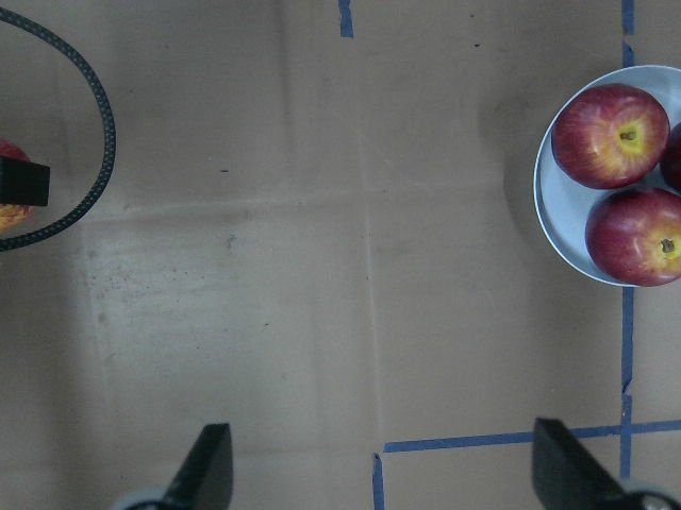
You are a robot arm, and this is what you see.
1. the depth at the surface at column 486, row 409?
[A] 45.6 centimetres
[B] 180.9 centimetres
[C] 90.9 centimetres
[A]
2. Please tell me the depth of the surface at column 386, row 364 as seen from the camera.
[A] 45.0 centimetres
[B] 87.5 centimetres
[A]
3. How far is the surface at column 366, row 483 from me, looking through this camera?
[A] 46.7 centimetres
[B] 28.7 centimetres
[C] 17.6 centimetres
[A]
4. Less than 20 centimetres between the lens and the surface at column 319, row 217?
[A] Yes
[B] No
[B]
